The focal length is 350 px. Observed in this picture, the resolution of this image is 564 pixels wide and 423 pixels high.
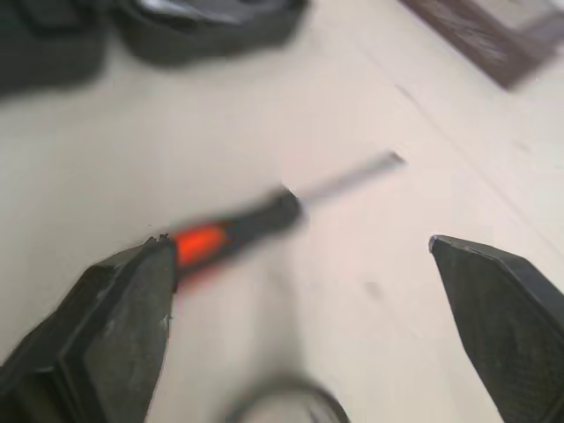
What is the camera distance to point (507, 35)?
1.030ft

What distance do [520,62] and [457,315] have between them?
33.1cm

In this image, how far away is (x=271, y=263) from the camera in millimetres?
173

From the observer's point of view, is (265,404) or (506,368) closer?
(506,368)

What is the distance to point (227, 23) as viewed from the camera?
223 millimetres

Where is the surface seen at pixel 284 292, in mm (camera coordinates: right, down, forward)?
(2, 39, 167)

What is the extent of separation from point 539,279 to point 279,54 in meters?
0.242

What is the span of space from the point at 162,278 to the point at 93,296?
0.074ft

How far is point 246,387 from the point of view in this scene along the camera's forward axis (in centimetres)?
13.8

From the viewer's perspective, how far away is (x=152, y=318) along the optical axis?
0.076m

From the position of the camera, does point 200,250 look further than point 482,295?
Yes

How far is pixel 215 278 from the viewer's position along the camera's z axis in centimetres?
16.1

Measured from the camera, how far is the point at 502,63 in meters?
0.324

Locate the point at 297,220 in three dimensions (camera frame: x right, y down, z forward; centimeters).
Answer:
(0.9, 0.5, 18.7)

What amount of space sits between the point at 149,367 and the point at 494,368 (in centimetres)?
7.3

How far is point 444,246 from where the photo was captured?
0.093m

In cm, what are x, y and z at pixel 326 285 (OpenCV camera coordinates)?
(2.3, 3.8, 17.4)

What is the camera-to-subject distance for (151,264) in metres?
0.077

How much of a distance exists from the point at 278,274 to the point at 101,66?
16.0 cm

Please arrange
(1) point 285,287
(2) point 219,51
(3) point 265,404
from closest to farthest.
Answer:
1. (3) point 265,404
2. (1) point 285,287
3. (2) point 219,51

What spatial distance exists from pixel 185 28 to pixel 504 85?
0.301 meters

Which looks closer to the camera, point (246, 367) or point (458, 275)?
point (458, 275)

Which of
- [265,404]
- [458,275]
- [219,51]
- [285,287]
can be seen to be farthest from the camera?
[219,51]
